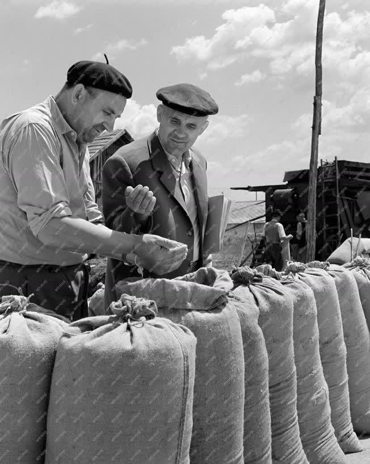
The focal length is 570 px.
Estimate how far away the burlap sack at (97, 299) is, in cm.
327.5
